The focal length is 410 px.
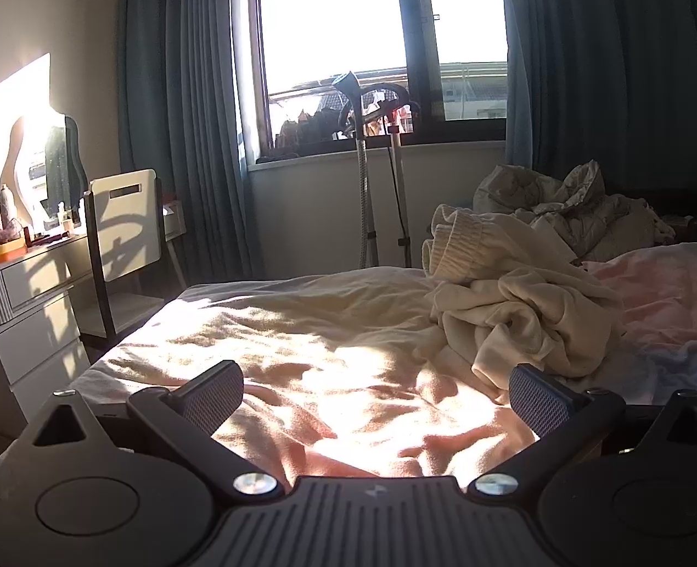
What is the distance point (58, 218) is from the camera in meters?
1.383

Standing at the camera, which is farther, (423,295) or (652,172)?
(652,172)

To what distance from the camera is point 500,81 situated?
5.451ft

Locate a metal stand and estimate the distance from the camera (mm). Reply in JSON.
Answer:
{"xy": [364, 174], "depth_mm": 1415}

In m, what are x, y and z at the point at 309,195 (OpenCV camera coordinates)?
(-0.181, -0.399, 1.842)

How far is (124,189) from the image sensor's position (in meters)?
1.227

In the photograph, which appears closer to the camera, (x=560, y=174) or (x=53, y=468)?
(x=53, y=468)

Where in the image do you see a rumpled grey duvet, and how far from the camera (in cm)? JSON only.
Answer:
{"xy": [573, 213], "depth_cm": 121.0}

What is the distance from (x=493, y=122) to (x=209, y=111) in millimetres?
1297

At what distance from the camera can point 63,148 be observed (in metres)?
1.376

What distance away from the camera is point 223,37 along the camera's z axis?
1583 mm

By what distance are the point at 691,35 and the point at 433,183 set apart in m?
1.573

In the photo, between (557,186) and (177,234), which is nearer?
(557,186)

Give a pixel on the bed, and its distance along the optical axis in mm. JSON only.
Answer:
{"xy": [326, 339], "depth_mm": 555}

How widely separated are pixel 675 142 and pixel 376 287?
177.7 centimetres

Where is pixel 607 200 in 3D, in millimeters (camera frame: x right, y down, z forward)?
(864, -272, 1158)

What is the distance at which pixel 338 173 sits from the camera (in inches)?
70.23

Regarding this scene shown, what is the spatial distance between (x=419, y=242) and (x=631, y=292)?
3.899 feet

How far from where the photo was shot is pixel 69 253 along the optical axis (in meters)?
1.111

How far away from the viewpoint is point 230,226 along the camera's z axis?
6.074 feet

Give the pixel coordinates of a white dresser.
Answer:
(13, 295)

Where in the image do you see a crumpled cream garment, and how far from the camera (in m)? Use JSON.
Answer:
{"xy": [529, 323], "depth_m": 0.438}

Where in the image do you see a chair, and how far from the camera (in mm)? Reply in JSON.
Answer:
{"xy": [123, 224], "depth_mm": 1243}
